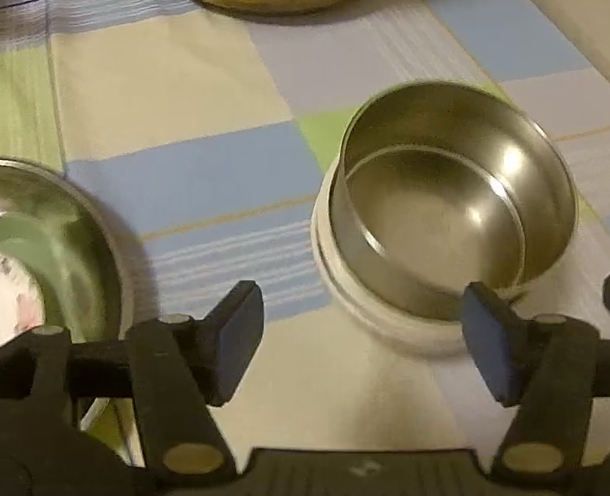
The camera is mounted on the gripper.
**At what distance from the camera does pixel (151,75) appear (centimetres)?**
42.3

**In this picture, how far from the camera is pixel (332,442) (centimetres)?**
29.7

**For this image, determine the depth of pixel (200,284). Answer in centimetres.**
33.9

**From the camera's point of view, which is nearer: pixel (118,435) or pixel (198,166)?**
pixel (118,435)

**how far away is pixel (326,444) from the camera in this shot
Answer in centimetres.**
29.6

**Pixel (219,24) — depth (centimetres)?**
45.9

